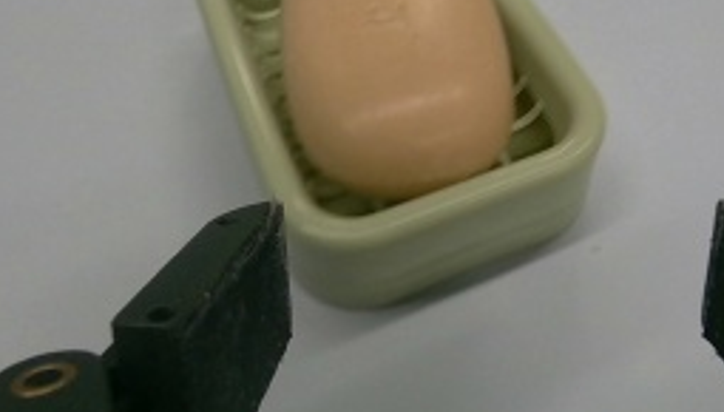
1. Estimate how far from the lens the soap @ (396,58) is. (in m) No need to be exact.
The depth is 0.14 m.
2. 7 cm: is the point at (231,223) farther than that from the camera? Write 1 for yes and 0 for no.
1
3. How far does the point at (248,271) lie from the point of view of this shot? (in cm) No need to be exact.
8 cm or so.
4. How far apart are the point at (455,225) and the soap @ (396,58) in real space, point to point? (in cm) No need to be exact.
Estimated: 4 cm.
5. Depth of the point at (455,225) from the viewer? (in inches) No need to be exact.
Maybe 6 in.
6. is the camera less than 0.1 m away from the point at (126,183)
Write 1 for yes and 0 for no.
0
